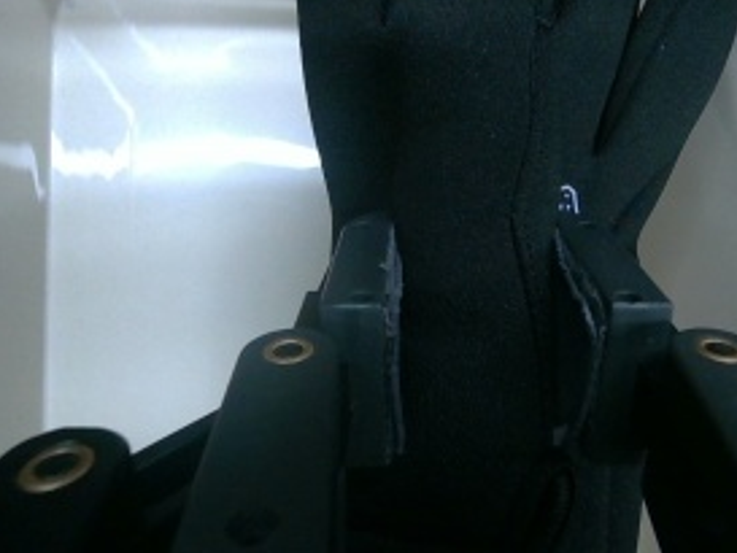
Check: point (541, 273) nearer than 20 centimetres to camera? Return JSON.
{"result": true}
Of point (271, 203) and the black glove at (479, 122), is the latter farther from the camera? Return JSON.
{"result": false}
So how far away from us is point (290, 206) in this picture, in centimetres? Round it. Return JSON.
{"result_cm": 19}
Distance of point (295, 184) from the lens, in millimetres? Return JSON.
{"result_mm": 195}
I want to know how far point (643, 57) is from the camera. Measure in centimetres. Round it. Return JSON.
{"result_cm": 9}
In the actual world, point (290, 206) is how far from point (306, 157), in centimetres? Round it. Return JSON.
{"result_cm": 2}
